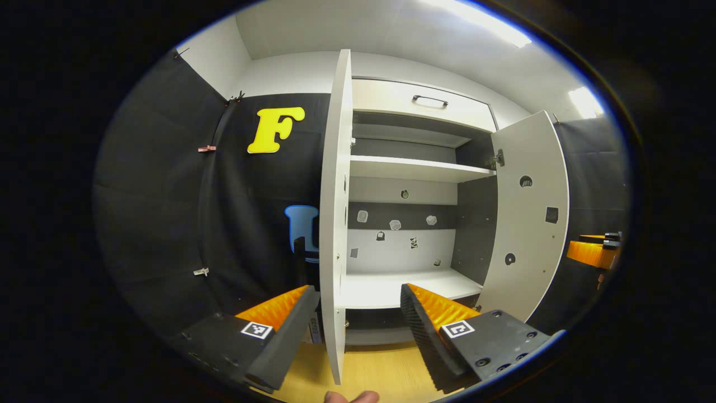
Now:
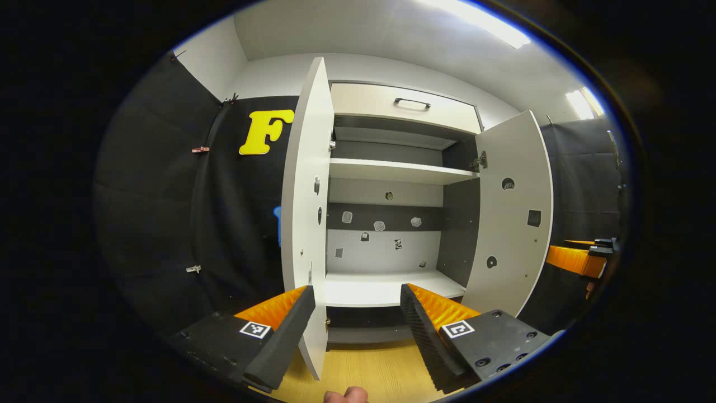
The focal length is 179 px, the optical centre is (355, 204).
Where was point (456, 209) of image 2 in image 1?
[471, 207]
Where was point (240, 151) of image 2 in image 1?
[249, 150]
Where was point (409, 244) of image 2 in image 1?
[424, 243]
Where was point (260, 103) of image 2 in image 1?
[268, 101]
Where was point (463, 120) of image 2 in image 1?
[479, 118]
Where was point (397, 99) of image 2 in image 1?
[415, 97]
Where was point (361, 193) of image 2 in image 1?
[377, 192]
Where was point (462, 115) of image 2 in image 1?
[477, 113]
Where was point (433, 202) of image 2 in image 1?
[448, 200]
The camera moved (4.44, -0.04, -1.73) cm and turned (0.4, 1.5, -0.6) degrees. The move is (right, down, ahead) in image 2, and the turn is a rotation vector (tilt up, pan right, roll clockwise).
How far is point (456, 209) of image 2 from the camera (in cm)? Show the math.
Same point in image 1: (471, 207)
Lens distortion: too large to triangulate
Depth ≈ 64.1 cm
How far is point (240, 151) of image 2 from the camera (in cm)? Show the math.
Same point in image 1: (249, 150)
Lens distortion: too large to triangulate
Depth ≈ 77.1 cm
